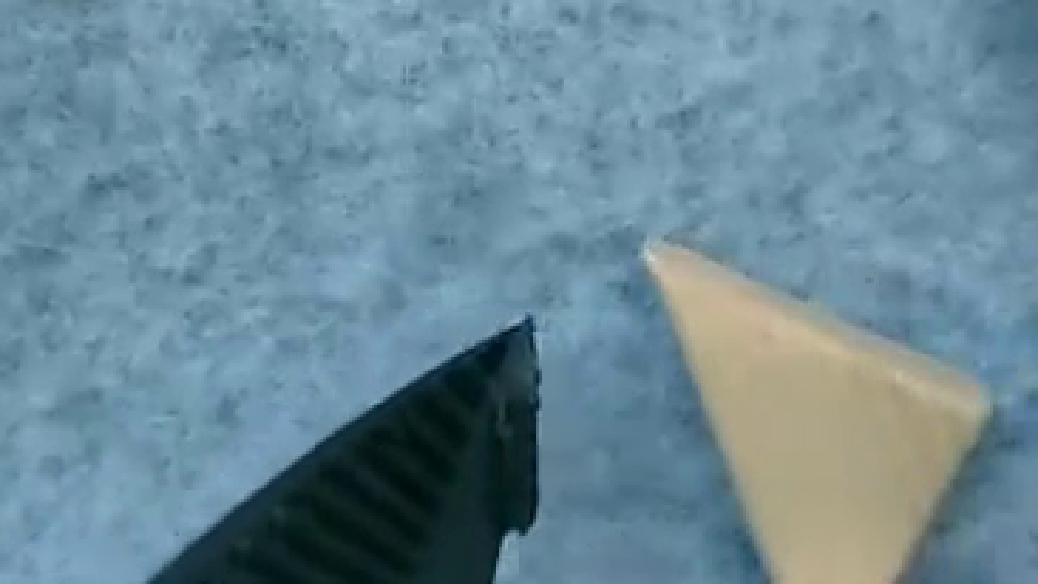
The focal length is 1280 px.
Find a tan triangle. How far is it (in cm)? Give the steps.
Position in the image: (849, 429)
Edge pixels: (728, 473), (969, 379)
Span in pixels = √((969 − 728)² + (473 − 379)²) = 259 px
True span ≈ 2.5 cm
Distance from the camera = focal length × true span ÷ span in pixels = 1280 × 2.5 ÷ 259 = 12.4 cm
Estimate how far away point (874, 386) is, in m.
0.122
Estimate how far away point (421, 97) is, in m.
0.127
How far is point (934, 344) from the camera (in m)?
0.123
